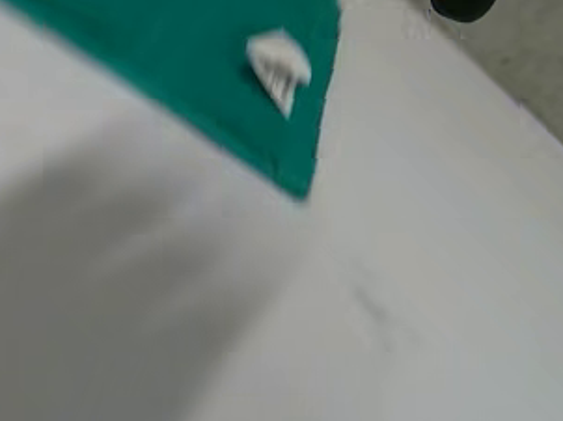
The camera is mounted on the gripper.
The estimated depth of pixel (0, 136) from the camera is 0.240 m.
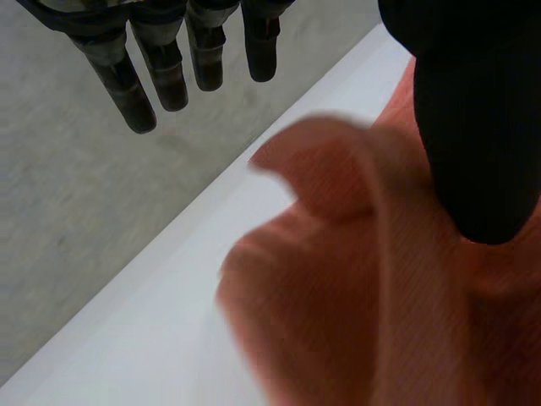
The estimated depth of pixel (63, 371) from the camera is 0.358 m.
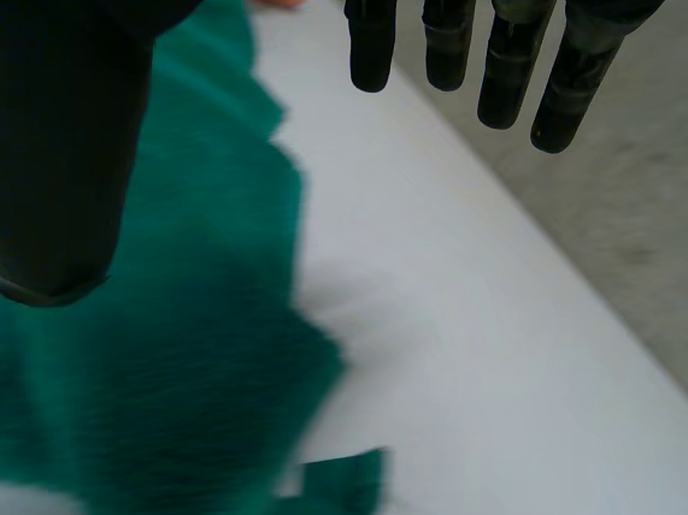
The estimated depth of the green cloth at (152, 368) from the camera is 0.157 m.
